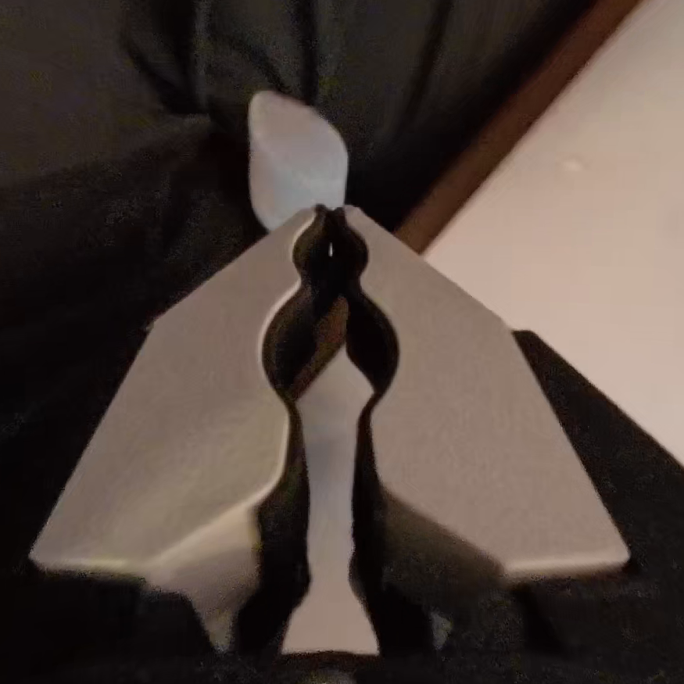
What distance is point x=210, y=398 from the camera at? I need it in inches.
Around 3.3 in.
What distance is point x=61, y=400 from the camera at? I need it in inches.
Around 3.3 in.
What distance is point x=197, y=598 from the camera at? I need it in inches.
Around 2.8 in.
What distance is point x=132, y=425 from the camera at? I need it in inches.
Around 3.2 in.
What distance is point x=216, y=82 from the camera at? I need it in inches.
Around 5.3 in.
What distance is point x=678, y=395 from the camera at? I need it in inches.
Around 7.4 in.
